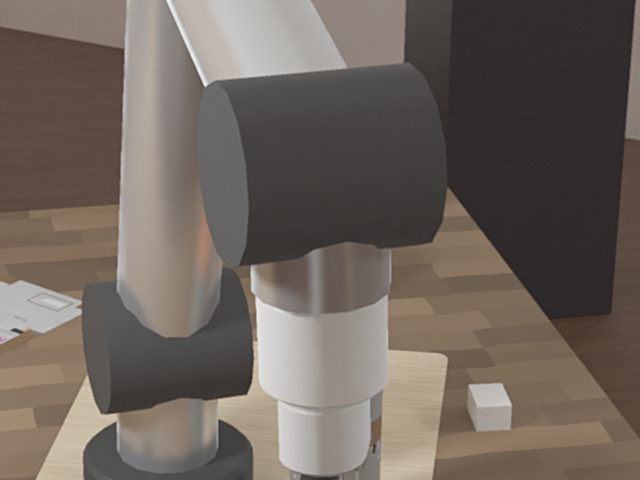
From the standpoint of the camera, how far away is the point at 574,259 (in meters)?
3.43

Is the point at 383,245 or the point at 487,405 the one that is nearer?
the point at 383,245

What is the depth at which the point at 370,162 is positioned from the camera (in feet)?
3.36

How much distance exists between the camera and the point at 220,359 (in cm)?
146.2

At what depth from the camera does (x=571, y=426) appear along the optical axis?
1.65 meters

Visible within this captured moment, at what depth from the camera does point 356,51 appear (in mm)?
4544

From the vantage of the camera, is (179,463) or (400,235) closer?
(400,235)

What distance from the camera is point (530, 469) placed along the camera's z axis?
158.5 cm

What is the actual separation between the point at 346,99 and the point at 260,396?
691 millimetres

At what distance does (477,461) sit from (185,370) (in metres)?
0.28

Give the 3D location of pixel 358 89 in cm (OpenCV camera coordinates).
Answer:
(2.0, -7.8, 103.9)

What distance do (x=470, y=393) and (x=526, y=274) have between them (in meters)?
1.77

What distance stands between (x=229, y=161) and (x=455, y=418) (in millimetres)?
675

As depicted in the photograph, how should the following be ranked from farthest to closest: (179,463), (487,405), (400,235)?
(487,405) > (179,463) > (400,235)

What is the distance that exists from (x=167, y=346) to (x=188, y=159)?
0.522 ft

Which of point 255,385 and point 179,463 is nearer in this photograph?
point 179,463

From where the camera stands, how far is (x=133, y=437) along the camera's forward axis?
1.50 metres

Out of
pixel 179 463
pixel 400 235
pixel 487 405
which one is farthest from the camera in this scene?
pixel 487 405

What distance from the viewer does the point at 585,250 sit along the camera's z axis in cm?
342.6

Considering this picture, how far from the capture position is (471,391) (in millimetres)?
1658

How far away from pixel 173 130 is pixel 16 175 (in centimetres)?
276.1

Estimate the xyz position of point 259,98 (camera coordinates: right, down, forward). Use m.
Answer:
(-0.031, -0.072, 1.023)

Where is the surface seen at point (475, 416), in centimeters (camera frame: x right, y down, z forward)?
(12.7, 14.4, 164.4)
